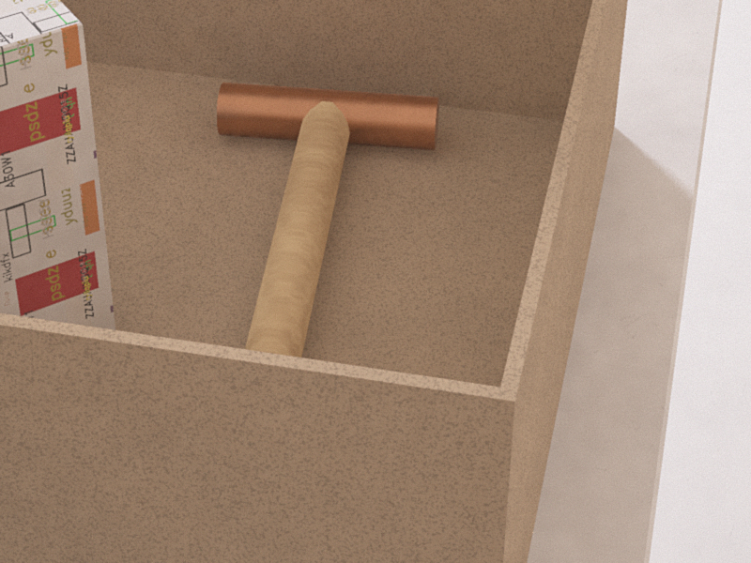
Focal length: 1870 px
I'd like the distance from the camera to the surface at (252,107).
approximately 93.6 cm
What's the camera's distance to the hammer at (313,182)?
approximately 88.2 cm
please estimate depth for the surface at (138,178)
approximately 92.6 cm
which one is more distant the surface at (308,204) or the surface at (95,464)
the surface at (308,204)
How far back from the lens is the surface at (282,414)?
approximately 58.3 cm
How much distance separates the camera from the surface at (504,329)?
approximately 84.0 cm
